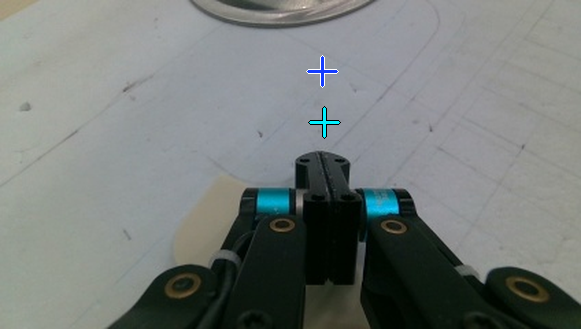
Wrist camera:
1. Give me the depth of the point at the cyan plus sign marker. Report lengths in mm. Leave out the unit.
129
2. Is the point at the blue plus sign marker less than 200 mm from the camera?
yes
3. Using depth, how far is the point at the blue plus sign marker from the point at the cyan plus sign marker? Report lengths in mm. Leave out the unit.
30
